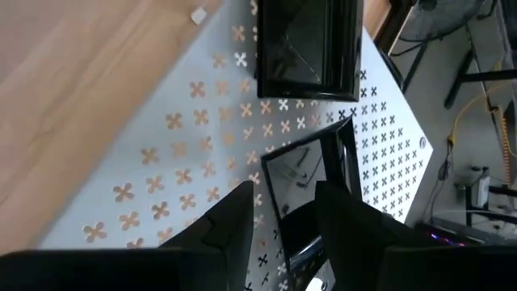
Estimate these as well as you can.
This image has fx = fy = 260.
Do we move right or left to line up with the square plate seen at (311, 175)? right
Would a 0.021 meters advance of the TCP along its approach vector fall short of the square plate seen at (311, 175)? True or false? true
